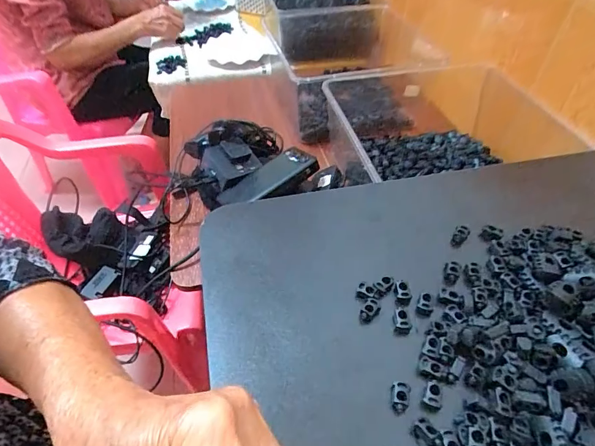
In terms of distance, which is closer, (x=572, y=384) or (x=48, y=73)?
(x=572, y=384)

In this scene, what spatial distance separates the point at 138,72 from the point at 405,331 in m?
1.346

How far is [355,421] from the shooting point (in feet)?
0.730

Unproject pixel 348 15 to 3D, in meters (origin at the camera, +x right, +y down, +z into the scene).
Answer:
(0.133, -0.547, 1.019)

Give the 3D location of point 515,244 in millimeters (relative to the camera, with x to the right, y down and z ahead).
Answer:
(168, 16, 306)

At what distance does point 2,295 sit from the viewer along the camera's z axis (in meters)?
0.241

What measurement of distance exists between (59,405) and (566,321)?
0.943ft

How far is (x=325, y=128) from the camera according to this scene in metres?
0.746

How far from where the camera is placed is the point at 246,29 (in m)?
1.290

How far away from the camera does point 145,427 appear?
5.66 inches

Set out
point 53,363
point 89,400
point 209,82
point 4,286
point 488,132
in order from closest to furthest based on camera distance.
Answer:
point 89,400
point 53,363
point 4,286
point 488,132
point 209,82

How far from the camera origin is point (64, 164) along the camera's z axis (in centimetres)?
143.8

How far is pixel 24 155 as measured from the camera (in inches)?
54.62

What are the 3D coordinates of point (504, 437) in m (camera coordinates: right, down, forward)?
(0.111, 0.115, 0.212)

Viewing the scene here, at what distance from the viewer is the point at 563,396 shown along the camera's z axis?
219 millimetres

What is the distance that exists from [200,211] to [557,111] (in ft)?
1.832

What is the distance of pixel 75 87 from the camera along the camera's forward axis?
1148mm

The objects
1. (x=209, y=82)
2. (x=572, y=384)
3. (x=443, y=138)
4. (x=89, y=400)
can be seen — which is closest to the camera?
(x=89, y=400)

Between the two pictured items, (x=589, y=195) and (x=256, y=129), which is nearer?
(x=589, y=195)

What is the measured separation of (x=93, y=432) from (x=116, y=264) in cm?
66.5

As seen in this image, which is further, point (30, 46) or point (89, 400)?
point (30, 46)

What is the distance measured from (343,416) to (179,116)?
1022 mm

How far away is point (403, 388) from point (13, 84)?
1380 mm
